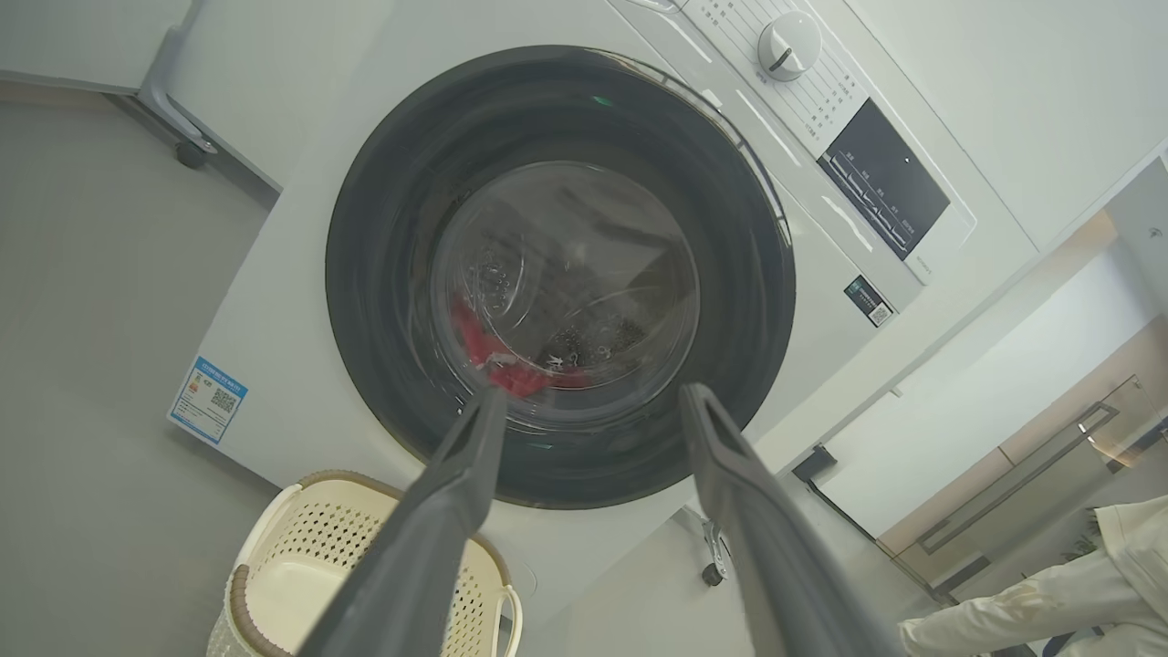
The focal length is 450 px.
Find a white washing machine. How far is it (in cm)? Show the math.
Position in the image: (598, 206)
Edge pixels: (331, 114), (798, 402)
Apparent span = sqrt((798 - 331)^2 + (402 - 114)^2) = 549 px
True span ≈ 48.2 cm
Depth = focal length * true span / apparent span = 450 * 48.2 / 549 = 39.5 cm
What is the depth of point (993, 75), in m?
0.606
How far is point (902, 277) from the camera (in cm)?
40.4
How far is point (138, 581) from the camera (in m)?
0.369
